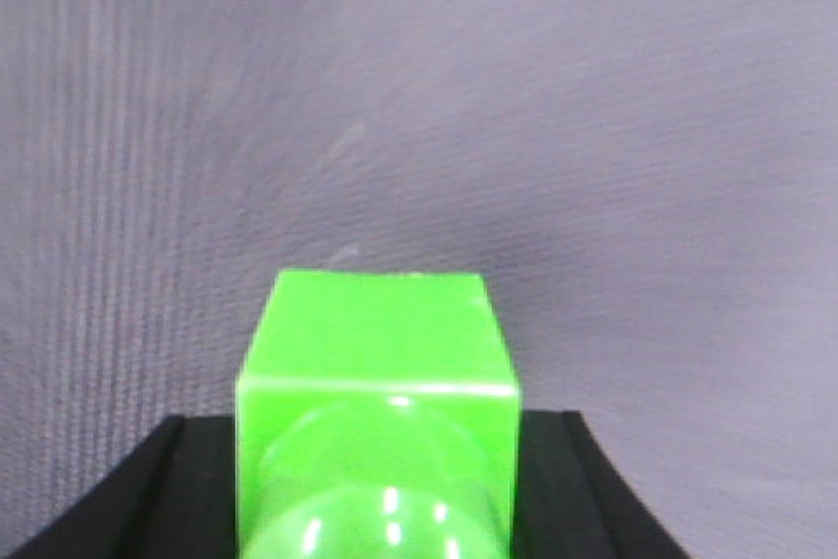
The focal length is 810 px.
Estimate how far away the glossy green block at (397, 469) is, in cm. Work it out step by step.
Actual size ≈ 3.0 cm
Opposite edges: (237, 465), (514, 473)
Size in pixels = √((514 − 237)² + (473 − 465)²) = 277 px
Depth = focal length × actual size ÷ size in pixels = 810 × 3.0 ÷ 277 = 8.8 cm
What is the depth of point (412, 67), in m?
0.133
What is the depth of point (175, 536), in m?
0.083
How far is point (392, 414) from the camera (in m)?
0.089
